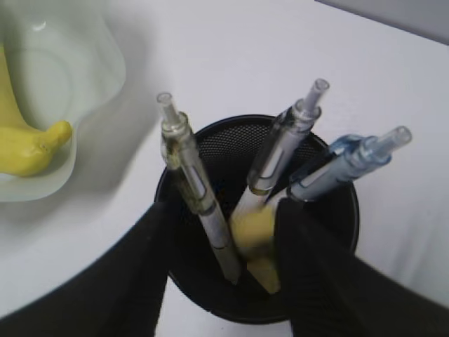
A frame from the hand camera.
Straight-line distance, gripper fingertips to the pen holder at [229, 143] (metres)? A rough figure will do. 0.05 m.
